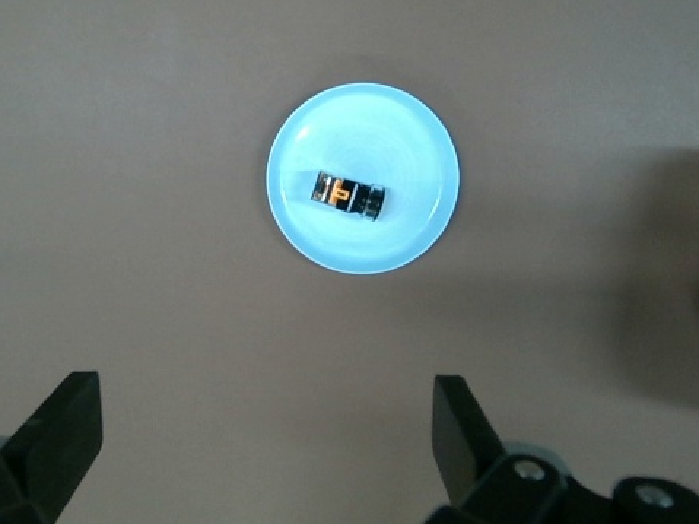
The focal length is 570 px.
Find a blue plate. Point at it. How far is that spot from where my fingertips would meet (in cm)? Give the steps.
Where the fingertips would meet: at (266, 405), depth ≈ 16.4 cm
Blue plate: at (364, 181), depth ≈ 56.2 cm
Ahead = object depth - fingertip depth = 56.2 - 16.4 = 39.8 cm
Right of the fingertips ≈ 7.1 cm
Down from the fingertips ≈ -7.2 cm
Distance = sqrt(ahead^2 + right^2 + down^2) = sqrt(39.8^2 + 7.1^2 + (-7.2)^2) = 41.1 cm
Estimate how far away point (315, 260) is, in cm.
55.6
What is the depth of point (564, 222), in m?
0.558
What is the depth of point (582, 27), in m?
0.542
